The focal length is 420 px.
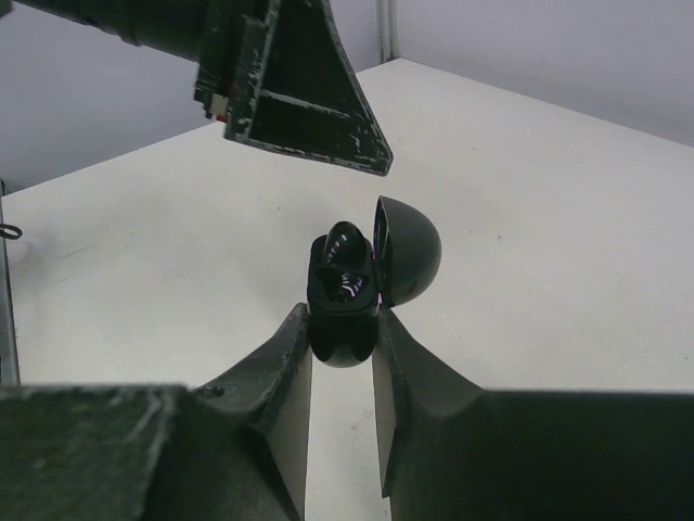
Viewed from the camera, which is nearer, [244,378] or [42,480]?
[42,480]

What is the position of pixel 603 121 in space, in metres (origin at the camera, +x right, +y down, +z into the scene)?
(0.338, -0.189, 0.555)

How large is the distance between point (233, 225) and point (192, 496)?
0.436m

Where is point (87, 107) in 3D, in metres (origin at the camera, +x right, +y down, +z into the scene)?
(-0.397, -0.236, 0.634)

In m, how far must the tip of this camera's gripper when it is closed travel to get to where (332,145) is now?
0.095

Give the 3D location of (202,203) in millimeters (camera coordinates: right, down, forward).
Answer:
(-172, -71, 496)

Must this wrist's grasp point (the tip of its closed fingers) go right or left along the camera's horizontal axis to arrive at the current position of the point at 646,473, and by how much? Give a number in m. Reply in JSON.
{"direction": "right", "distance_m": 0.023}

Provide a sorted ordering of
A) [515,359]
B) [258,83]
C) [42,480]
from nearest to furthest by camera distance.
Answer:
1. [42,480]
2. [258,83]
3. [515,359]

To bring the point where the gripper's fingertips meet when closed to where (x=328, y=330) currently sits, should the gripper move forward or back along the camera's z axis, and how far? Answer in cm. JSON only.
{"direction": "back", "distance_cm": 3.7}

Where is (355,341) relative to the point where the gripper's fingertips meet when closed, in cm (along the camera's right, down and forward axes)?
(0.3, 0.3, -3.7)

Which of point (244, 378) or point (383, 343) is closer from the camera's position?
point (244, 378)

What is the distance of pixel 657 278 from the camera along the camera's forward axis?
1.138 ft

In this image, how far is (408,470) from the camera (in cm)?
7.0

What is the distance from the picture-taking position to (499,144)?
53.3cm

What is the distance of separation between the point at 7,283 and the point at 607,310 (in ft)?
1.821

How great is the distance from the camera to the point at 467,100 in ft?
2.110

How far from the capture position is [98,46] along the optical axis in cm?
60.2

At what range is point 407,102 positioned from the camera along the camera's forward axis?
2.158 ft

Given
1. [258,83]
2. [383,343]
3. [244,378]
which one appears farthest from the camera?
[258,83]

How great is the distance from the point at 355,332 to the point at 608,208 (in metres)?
0.408

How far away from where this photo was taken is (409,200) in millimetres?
462

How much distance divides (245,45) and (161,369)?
0.834 feet

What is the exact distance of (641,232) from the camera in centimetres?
38.9

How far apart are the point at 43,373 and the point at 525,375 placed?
0.369 metres

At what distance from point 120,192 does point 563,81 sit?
0.627m

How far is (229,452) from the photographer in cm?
4.9

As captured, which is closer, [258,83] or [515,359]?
[258,83]
